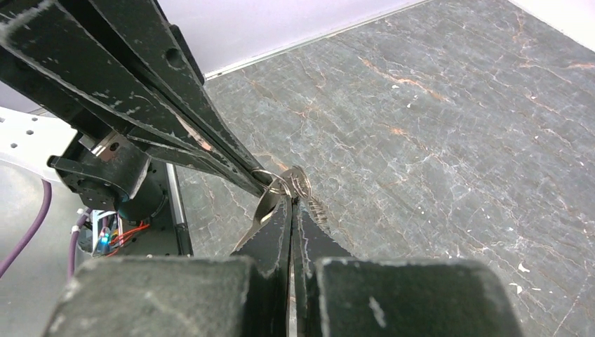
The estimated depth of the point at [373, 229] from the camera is 380 mm.
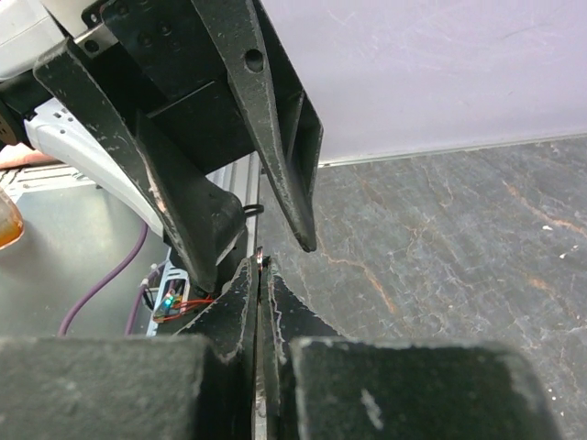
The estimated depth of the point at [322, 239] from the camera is 557 mm.
